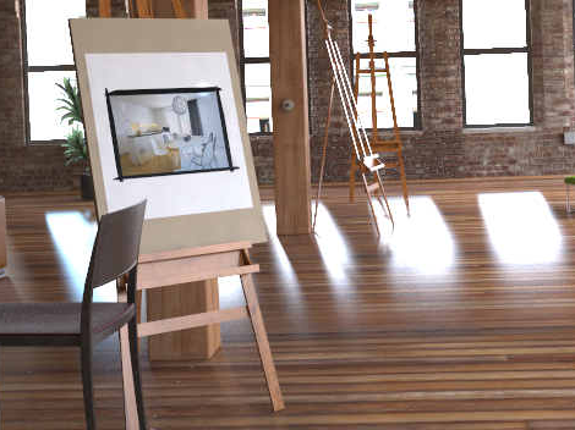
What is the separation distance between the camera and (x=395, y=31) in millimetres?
14204

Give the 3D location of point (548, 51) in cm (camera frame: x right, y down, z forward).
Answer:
(340, -212, 1381)

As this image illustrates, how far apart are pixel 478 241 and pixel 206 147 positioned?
15.4 feet

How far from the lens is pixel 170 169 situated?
427 cm

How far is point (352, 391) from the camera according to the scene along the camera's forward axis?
456 cm

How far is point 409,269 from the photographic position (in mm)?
7483

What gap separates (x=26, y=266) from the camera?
333 inches

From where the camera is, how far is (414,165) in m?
14.2

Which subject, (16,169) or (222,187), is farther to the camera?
(16,169)

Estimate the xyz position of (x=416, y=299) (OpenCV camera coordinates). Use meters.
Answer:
(0.76, 0.50, 6.41)

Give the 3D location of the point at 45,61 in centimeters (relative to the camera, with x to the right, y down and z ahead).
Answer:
(-327, -209, 1484)

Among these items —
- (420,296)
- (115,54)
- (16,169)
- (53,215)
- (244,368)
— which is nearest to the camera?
(115,54)

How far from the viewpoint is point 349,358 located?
16.8 ft

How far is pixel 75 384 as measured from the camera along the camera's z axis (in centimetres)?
493

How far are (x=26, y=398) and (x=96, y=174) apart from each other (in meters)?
1.18

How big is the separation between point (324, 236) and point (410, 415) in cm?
523

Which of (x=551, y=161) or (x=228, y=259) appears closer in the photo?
(x=228, y=259)

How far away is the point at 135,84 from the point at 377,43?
10.3 m

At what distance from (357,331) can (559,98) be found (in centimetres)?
904

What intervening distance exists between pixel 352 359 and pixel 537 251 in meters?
3.32

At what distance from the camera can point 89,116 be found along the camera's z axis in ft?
13.6

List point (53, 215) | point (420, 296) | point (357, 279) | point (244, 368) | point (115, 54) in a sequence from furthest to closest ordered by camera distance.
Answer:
point (53, 215)
point (357, 279)
point (420, 296)
point (244, 368)
point (115, 54)

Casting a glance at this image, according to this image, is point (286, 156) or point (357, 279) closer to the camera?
point (357, 279)
